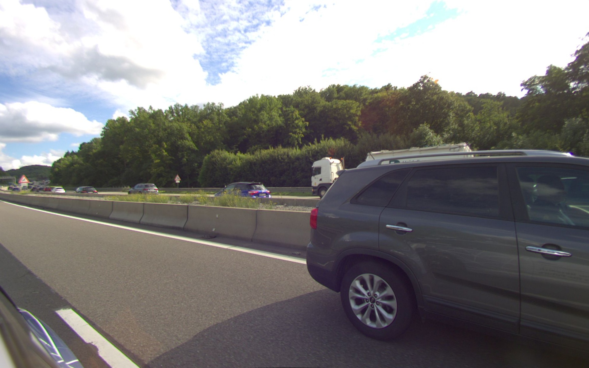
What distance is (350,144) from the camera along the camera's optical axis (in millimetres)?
43815

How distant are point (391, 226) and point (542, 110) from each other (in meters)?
54.1

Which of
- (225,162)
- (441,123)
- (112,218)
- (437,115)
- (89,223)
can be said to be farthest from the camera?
(225,162)

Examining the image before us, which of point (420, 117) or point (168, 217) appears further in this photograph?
point (420, 117)

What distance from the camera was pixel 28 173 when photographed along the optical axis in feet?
136

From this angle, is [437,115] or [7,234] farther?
[437,115]

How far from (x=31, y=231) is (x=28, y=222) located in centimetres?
504

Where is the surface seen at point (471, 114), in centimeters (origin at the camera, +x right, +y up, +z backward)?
(2539, 936, -4284)

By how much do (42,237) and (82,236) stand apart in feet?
3.93

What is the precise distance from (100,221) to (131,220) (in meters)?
2.86

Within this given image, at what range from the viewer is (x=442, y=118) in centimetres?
4121

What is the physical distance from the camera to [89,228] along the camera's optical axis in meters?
11.9

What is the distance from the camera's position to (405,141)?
39.5m

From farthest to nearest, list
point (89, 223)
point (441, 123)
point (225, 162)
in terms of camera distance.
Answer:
point (225, 162), point (441, 123), point (89, 223)

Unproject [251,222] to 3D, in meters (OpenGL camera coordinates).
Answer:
(-1.07, -1.06, -8.39)

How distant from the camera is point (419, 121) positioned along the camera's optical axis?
4225 centimetres

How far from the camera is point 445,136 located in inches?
1673

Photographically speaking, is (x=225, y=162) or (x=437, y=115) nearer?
(x=437, y=115)

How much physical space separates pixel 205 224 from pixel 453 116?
43112 millimetres

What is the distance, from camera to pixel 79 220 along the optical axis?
49.5 ft

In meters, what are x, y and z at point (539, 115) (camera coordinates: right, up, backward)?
(35.68, 9.34, -43.75)

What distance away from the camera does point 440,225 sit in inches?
103

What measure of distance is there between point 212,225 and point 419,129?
3948cm
